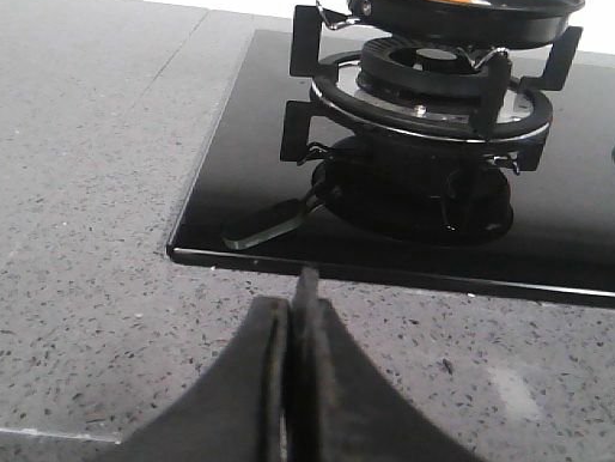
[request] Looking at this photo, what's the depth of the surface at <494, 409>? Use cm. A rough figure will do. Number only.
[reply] 19
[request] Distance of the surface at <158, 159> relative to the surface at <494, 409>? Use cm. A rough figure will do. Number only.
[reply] 22
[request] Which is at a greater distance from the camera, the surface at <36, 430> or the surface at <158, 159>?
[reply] surface at <158, 159>
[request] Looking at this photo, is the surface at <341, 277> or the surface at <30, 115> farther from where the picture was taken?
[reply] surface at <30, 115>
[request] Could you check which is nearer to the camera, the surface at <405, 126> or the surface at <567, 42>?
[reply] surface at <405, 126>
